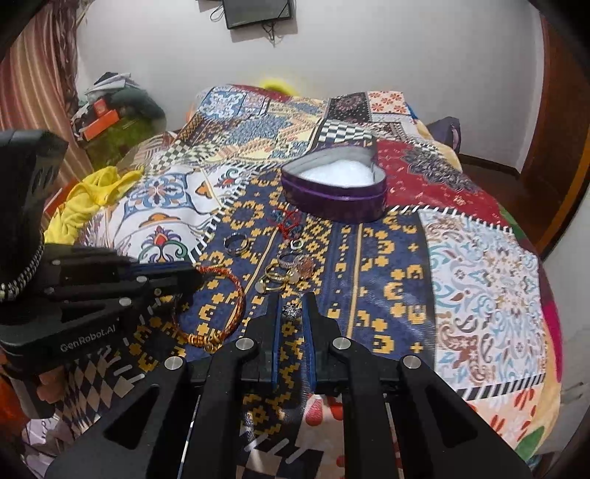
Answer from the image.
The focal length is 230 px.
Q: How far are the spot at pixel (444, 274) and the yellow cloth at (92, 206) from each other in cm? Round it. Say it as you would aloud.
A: Seventy-six centimetres
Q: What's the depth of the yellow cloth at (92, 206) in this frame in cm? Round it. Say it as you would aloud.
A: Forty-seven centimetres
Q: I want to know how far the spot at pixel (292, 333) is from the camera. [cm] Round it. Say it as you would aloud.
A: Twelve centimetres
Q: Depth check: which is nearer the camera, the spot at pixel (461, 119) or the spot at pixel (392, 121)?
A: The spot at pixel (392, 121)
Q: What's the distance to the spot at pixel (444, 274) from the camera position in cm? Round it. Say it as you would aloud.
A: Twelve centimetres
